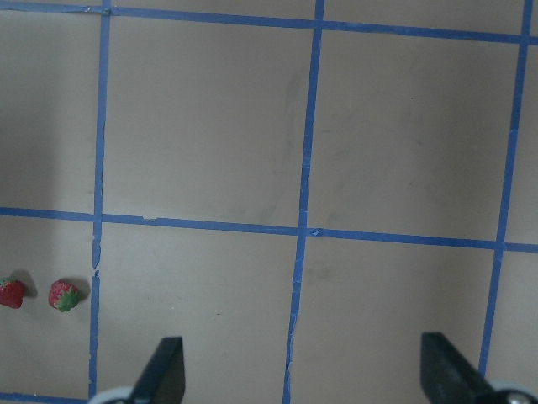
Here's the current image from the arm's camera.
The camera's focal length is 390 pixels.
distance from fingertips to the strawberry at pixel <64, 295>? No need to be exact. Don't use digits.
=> Three hundred eighty-eight millimetres
